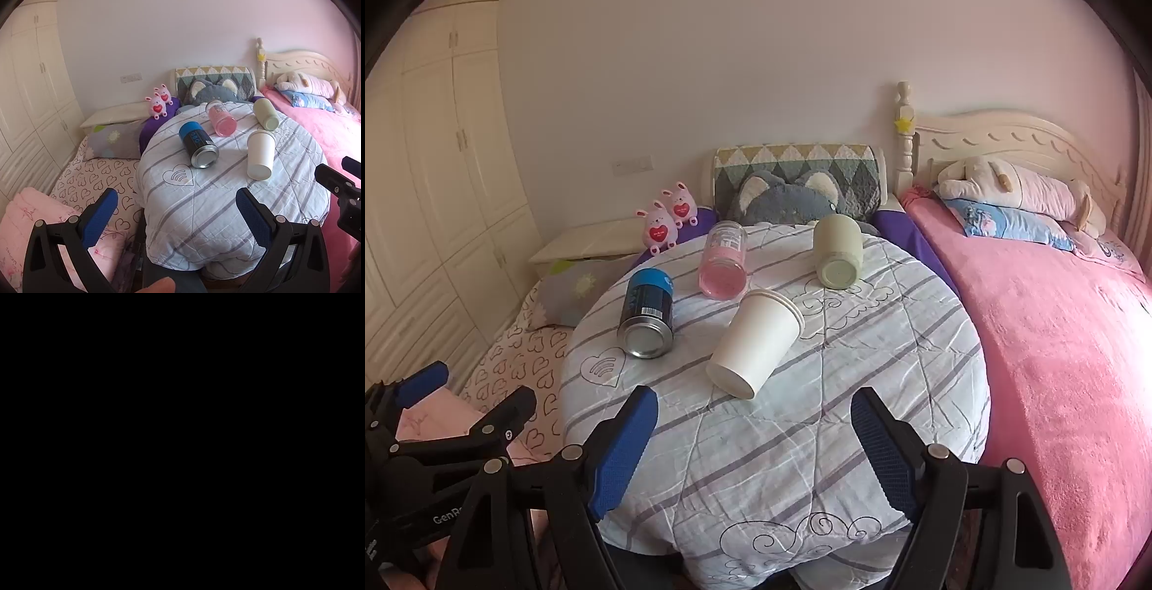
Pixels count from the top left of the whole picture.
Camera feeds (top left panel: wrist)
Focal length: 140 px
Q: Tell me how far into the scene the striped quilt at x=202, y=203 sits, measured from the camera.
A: 0.240m
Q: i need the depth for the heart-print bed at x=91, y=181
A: 0.883m
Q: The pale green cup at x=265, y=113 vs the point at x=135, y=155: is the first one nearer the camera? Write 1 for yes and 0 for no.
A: 1
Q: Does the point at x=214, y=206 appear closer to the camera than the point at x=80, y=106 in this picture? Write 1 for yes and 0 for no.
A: 1
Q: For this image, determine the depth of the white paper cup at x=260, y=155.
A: 0.244m
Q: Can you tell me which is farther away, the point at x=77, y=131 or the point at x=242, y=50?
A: the point at x=77, y=131
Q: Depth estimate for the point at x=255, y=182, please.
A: 0.255m
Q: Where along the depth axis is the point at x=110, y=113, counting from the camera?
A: 1.410m
